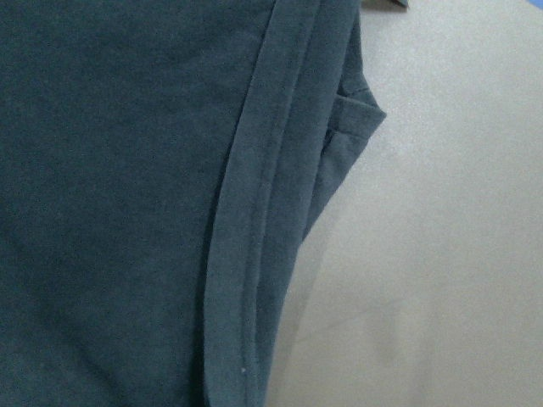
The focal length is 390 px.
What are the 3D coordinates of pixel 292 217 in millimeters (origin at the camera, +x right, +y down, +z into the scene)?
(9, 7, 170)

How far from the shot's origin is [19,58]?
0.511 feet

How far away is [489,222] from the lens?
19.9 cm

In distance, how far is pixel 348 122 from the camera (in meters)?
0.180

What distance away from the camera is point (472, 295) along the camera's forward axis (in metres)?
0.189

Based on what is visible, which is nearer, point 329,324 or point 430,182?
point 329,324

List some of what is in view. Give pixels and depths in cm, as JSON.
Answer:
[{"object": "stitched hem", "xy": [247, 253], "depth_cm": 16.3}]

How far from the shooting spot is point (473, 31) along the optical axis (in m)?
0.221

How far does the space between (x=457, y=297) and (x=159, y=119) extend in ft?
0.522

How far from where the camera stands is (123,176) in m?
0.159

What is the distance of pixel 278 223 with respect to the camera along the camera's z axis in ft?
0.552

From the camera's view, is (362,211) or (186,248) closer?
(186,248)

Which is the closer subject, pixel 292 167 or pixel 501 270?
pixel 292 167

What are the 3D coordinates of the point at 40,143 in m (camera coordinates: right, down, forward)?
(-0.091, -0.023, 0.153)

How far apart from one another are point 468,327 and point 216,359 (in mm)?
119

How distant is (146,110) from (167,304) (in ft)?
0.265

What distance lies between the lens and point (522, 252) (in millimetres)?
199

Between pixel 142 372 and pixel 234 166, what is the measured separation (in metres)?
0.088
